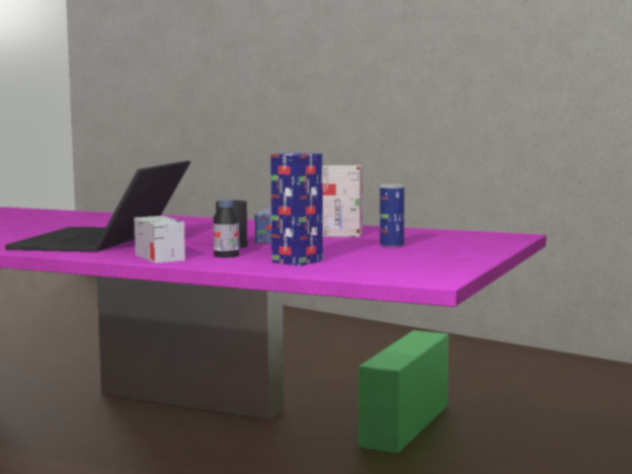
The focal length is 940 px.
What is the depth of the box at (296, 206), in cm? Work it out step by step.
True size ≈ 21.3 cm
Edges: (296, 153), (296, 265)
Size in pixels = 265 - 153 = 112 px
Distance from the camera = focal length × true size / size in pixels = 940 × 21.3 / 112 = 178.8 cm
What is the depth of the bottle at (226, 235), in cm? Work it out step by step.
True size ≈ 11.5 cm
Edges: (226, 199), (226, 257)
Size in pixels = 257 - 199 = 58 px
Distance from the camera = focal length × true size / size in pixels = 940 × 11.5 / 58 = 186.4 cm
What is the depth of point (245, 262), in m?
1.84
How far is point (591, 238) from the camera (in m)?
4.54
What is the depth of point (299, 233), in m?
1.78
